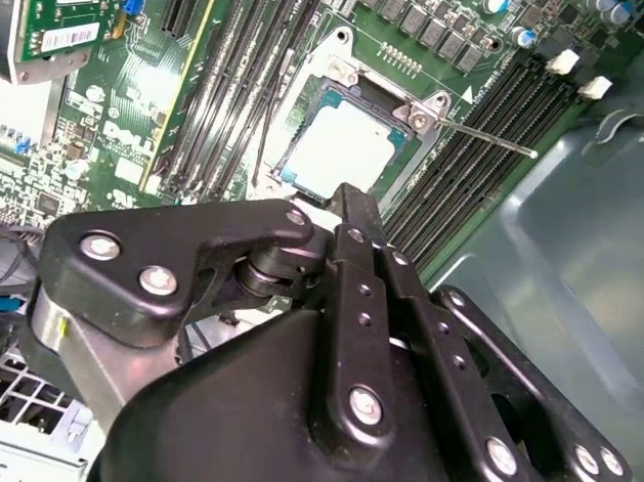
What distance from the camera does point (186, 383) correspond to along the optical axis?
0.06 m

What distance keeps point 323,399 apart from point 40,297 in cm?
5.6

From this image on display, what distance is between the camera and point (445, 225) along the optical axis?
0.23 m

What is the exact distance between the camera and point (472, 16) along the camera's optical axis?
0.574ft

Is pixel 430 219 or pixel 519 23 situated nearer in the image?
pixel 519 23

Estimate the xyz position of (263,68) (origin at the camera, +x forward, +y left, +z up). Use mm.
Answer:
(188, 27, 81)

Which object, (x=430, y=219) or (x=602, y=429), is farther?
(x=430, y=219)

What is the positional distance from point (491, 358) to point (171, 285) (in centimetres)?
8.5

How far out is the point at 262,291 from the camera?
0.11 meters

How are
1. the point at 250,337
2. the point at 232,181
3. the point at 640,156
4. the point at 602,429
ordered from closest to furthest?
the point at 250,337 < the point at 602,429 < the point at 640,156 < the point at 232,181

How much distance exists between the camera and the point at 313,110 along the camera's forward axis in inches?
7.72

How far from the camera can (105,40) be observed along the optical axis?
169 mm

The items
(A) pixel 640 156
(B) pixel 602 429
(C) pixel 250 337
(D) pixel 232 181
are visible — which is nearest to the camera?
(C) pixel 250 337

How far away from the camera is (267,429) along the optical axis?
0.06m

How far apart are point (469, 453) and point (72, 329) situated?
7.1 cm

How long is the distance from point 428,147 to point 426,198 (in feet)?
0.10

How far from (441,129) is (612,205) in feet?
0.27

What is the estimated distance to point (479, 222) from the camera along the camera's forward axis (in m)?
0.23

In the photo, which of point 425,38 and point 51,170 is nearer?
point 425,38

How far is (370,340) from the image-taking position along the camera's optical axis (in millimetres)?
80

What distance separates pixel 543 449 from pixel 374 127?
0.15 m

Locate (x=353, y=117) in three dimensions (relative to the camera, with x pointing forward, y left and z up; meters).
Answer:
(0.195, -0.015, 0.060)

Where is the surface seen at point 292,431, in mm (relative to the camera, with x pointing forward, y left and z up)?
(63, 5, -30)
